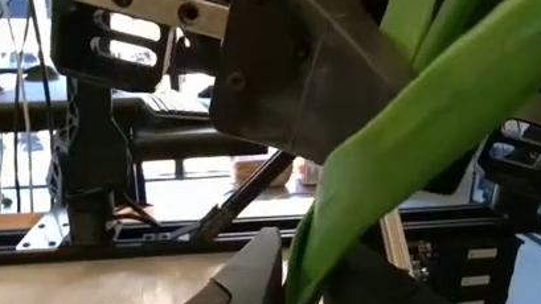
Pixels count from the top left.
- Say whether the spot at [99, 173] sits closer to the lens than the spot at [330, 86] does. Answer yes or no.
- no
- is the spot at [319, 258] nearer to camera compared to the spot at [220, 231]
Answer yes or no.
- yes
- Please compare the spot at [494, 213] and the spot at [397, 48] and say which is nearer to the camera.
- the spot at [397, 48]
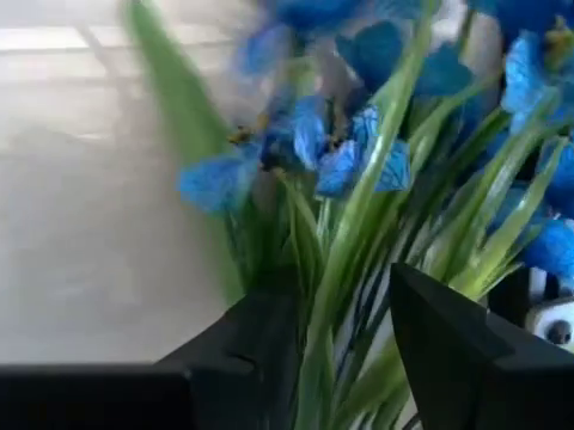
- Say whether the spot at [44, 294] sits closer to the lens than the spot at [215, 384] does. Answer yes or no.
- no
